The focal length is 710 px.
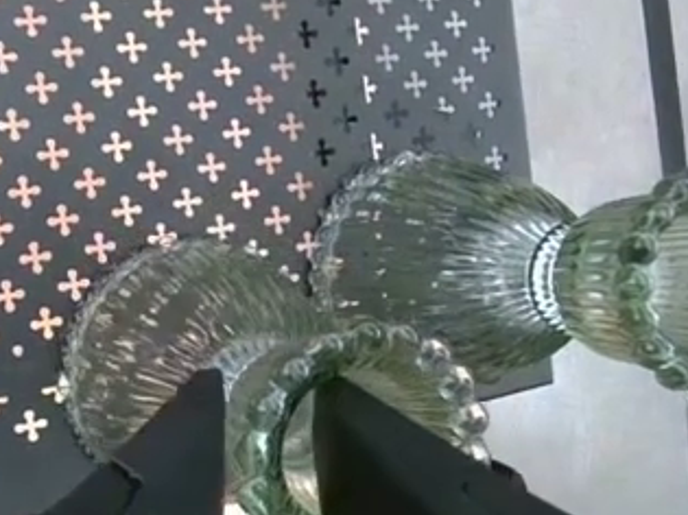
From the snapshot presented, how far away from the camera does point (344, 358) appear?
0.318ft

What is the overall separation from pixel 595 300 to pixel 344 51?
10.1 centimetres

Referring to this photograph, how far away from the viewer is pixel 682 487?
1.686 m

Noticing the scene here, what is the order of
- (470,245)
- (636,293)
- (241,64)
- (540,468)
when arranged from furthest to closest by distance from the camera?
1. (540,468)
2. (241,64)
3. (470,245)
4. (636,293)

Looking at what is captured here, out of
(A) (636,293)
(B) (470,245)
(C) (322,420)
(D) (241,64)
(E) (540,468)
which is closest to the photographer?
(C) (322,420)

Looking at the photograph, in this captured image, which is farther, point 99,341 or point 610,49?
point 610,49

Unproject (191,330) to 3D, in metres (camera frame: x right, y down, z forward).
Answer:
(-0.028, 0.013, 0.128)

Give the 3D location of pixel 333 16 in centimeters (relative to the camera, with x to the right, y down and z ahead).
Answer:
(-0.4, -6.6, 20.1)

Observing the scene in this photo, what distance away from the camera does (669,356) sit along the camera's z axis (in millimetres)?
130

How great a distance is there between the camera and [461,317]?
0.535 ft

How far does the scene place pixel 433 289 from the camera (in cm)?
16.5

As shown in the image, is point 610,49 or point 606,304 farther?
point 610,49

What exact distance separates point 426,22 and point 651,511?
168.2 centimetres

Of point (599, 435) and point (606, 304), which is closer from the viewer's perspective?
point (606, 304)

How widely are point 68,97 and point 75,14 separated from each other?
0.067 ft

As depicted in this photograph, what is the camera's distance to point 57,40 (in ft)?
0.541

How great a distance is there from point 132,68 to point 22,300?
0.208 ft

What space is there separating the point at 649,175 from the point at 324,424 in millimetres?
1666

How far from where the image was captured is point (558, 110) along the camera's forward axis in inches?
59.73

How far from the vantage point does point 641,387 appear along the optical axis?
1.629 meters

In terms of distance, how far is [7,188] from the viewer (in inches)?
6.25

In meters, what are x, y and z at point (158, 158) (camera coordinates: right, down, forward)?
(-0.047, -0.025, 0.176)

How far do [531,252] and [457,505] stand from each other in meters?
0.091
